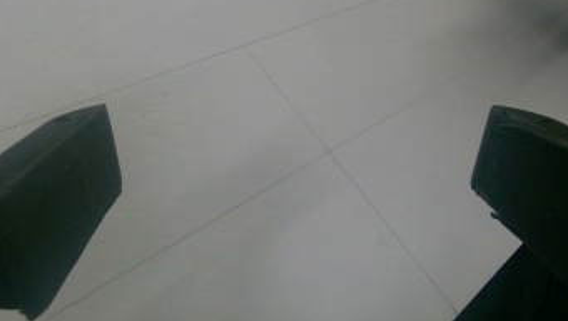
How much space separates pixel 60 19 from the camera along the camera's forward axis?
0.703 ft

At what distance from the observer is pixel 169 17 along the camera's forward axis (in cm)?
23.7

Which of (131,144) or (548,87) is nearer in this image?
(131,144)

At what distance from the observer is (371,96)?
9.80 inches

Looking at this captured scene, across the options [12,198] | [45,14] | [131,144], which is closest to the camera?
[12,198]

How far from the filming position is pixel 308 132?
8.70 inches

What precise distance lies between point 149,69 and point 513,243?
243mm

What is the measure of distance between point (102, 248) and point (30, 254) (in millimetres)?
111

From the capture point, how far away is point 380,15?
0.29 meters

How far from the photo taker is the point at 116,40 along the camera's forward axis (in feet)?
0.71

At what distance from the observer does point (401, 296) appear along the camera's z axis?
0.617 ft

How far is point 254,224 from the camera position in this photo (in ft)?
0.61

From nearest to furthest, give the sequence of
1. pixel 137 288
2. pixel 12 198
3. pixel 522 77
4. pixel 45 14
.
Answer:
1. pixel 12 198
2. pixel 137 288
3. pixel 45 14
4. pixel 522 77

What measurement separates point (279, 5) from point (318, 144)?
4.72 inches

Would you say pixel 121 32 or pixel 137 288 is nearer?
pixel 137 288

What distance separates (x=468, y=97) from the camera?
0.27 m

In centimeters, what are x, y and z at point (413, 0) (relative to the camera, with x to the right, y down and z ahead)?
(11.2, -13.9, 31.4)

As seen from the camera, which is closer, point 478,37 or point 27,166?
point 27,166

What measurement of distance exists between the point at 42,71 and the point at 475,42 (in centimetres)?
32.0

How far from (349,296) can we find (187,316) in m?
0.08

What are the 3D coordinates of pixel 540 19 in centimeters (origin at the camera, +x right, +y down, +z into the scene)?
(24.6, -13.6, 35.1)

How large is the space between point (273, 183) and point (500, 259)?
139mm

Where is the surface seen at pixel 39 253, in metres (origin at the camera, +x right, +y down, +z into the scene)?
(-0.043, 0.016, 0.062)
